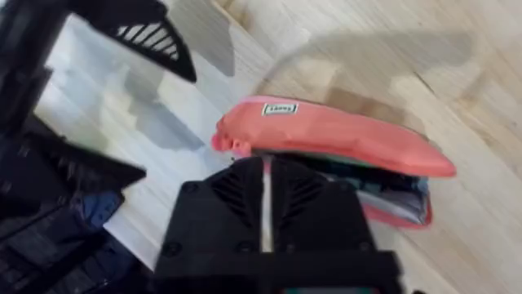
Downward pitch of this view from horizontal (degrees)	68
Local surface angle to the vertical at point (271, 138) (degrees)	25
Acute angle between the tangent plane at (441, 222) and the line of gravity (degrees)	90
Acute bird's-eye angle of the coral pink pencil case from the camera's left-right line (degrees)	15
